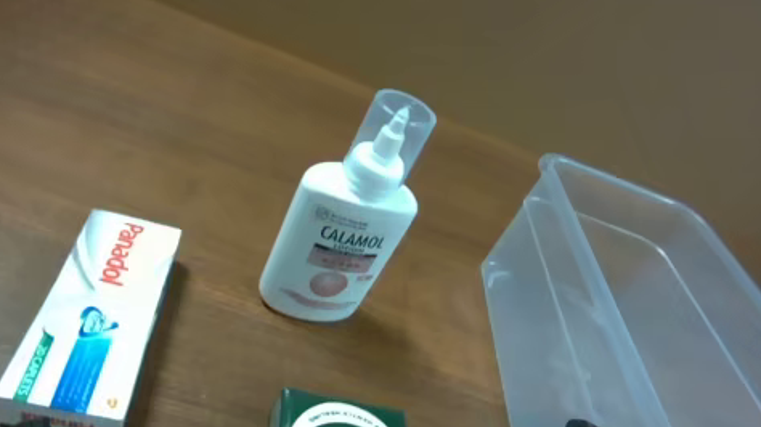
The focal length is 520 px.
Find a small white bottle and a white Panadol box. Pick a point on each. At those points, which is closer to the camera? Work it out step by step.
Small white bottle: at (352, 211), depth ≈ 25.1 cm
White Panadol box: at (71, 374), depth ≈ 21.6 cm
Depths: 21.6 < 25.1
Closer to the camera: white Panadol box
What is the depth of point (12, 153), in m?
0.331
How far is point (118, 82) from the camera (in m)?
0.429
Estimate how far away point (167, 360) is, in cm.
26.4
